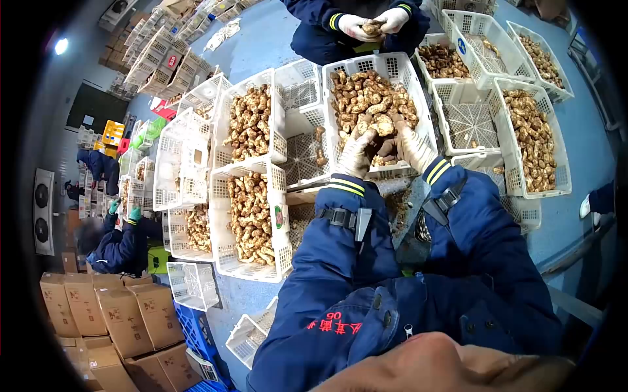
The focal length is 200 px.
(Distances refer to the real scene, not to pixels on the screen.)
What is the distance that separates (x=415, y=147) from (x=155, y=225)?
2.128 m

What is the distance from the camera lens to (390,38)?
577 millimetres

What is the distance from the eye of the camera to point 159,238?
1.343m

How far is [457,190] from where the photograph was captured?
1.105 feet

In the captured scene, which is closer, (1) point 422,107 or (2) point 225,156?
(1) point 422,107

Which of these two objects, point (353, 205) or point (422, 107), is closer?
point (353, 205)

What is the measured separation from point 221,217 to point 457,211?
2.994 ft

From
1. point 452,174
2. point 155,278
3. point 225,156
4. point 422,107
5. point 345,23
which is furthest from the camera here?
point 155,278

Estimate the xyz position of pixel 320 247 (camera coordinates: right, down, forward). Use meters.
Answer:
(-0.009, 0.100, 0.364)

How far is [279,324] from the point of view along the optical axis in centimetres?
25.6

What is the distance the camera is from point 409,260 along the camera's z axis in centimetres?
83.5

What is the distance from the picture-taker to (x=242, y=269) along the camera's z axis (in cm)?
80.4

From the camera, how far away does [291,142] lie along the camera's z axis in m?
1.093

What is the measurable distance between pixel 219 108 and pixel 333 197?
0.913 meters

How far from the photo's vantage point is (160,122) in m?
1.646

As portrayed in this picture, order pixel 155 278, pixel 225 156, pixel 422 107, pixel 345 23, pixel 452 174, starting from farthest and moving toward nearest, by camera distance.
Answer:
pixel 155 278
pixel 225 156
pixel 422 107
pixel 345 23
pixel 452 174

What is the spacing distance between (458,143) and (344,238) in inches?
31.70

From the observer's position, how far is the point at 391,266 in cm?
45.2

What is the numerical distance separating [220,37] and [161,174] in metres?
2.012

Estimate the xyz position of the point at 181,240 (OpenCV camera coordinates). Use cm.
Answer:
(-92.0, 30.2, 102.2)

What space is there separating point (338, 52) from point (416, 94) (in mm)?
376

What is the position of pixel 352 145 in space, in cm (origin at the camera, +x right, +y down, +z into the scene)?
(5.7, -10.0, 40.4)

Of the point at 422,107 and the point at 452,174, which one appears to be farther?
the point at 422,107
